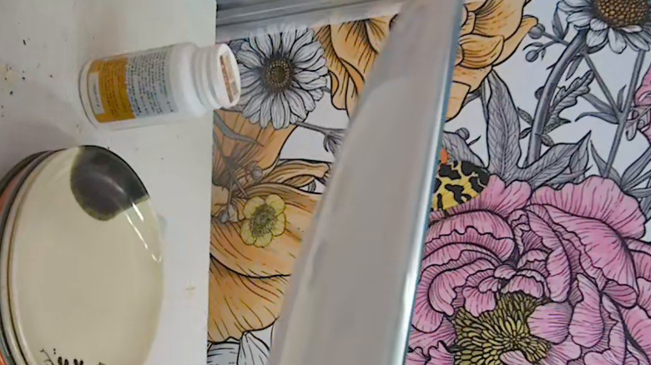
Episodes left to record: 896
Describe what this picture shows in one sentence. A white bottle with an orange and white label lies near a stack of round plates on a white surface, beside a colourful flower print partly hidden by a shiny grey object.
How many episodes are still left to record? There are 896 episodes left to record.
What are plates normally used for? Serving and eating food
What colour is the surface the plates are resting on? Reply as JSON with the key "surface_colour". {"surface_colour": "white"}
Give me a length estimate for the white pill bottle at (159, 85). 0.113 m
